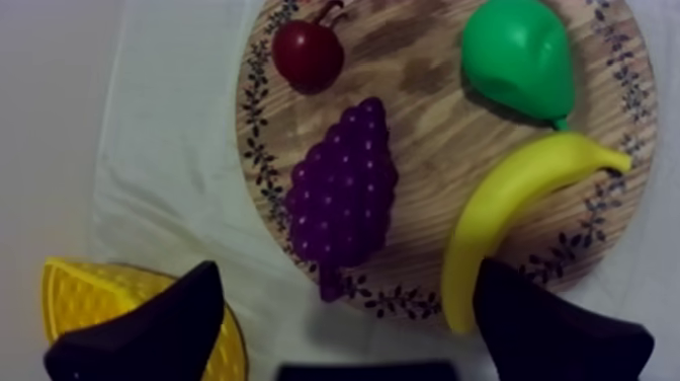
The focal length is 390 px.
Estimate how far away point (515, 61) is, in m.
0.190
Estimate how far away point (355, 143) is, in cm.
25.5
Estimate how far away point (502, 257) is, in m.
0.249
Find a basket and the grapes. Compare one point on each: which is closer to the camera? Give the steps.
Basket: at (111, 305), depth ≈ 42.1 cm
Grapes: at (344, 193), depth ≈ 24.5 cm
Comparison: 24.5 < 42.1
Answer: grapes
